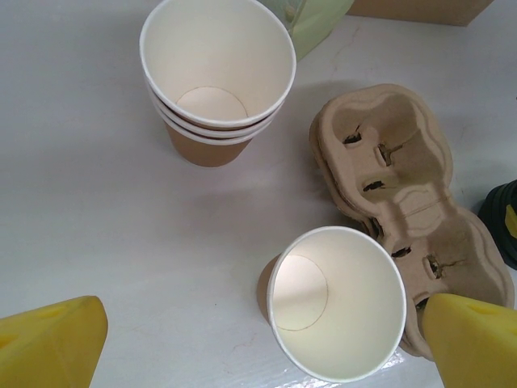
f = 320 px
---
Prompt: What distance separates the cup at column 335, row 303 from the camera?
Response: Around 261 mm

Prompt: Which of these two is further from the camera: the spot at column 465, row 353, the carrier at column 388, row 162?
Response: The carrier at column 388, row 162

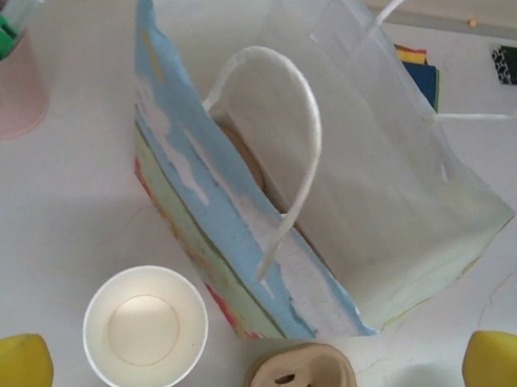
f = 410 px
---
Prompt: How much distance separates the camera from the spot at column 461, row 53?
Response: Around 671 mm

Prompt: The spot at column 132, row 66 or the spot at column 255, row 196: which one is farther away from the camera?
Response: The spot at column 132, row 66

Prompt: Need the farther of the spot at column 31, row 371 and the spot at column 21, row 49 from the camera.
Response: The spot at column 21, row 49

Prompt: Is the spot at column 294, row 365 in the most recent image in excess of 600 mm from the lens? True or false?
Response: False

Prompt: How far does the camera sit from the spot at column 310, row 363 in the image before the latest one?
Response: Around 187 mm

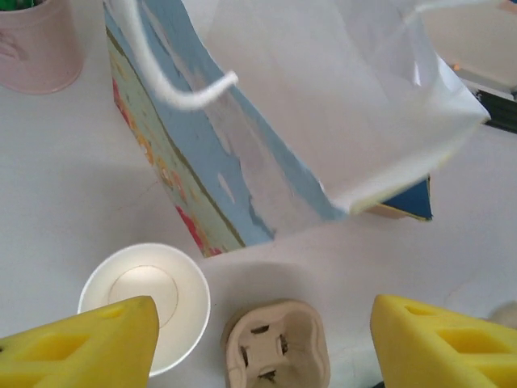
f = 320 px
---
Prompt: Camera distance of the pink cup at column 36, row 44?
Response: Around 273 mm

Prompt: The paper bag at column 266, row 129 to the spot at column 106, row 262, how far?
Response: Around 159 mm

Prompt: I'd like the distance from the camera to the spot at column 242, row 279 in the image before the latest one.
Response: Around 296 mm

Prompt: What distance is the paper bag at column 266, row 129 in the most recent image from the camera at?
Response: Around 124 mm

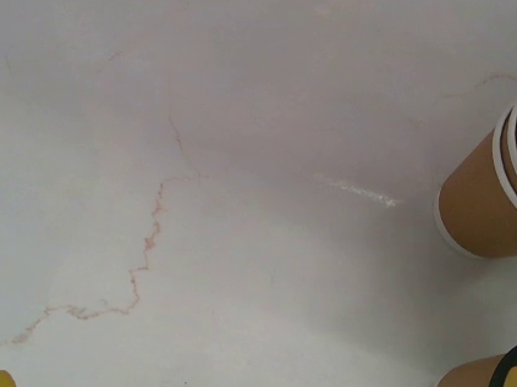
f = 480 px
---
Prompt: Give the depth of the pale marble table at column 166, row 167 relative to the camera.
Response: Around 317 mm

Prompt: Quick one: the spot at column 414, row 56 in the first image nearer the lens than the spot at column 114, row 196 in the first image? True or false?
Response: False

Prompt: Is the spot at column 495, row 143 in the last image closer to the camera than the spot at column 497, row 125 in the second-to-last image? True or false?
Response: True

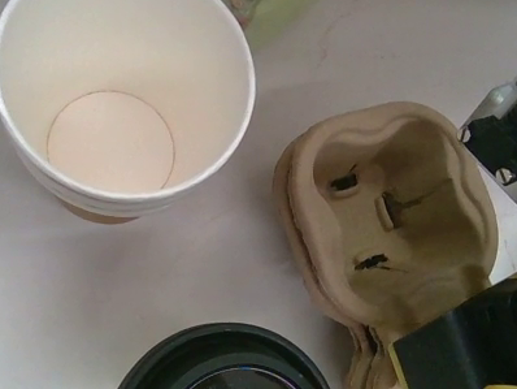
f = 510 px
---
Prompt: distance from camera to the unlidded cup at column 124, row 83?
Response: Around 248 mm

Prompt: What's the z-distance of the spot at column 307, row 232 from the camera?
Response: Around 234 mm

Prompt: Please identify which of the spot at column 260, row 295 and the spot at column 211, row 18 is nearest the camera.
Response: The spot at column 211, row 18

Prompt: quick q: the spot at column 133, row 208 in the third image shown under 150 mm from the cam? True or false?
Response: False

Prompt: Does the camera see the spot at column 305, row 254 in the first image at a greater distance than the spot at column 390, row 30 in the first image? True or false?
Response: False

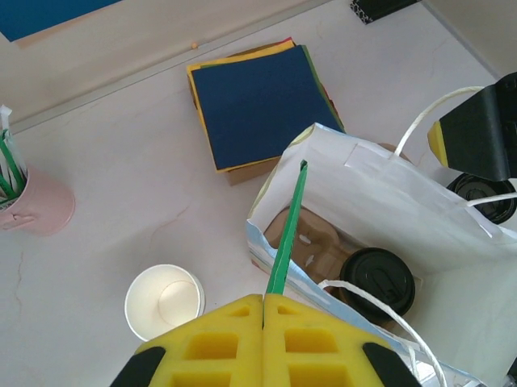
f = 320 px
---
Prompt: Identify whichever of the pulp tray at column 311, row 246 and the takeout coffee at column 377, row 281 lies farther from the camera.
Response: The pulp tray

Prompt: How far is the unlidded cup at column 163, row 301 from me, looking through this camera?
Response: Around 446 mm

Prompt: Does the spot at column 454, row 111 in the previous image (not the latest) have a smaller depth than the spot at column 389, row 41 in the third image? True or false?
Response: False

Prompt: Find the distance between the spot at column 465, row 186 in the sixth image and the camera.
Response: Around 493 mm

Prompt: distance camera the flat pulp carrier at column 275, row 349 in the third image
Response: Around 337 mm

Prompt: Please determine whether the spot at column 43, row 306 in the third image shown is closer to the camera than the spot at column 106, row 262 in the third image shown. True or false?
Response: False

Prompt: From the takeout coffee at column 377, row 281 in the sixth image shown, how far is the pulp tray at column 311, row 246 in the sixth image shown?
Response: Around 124 mm

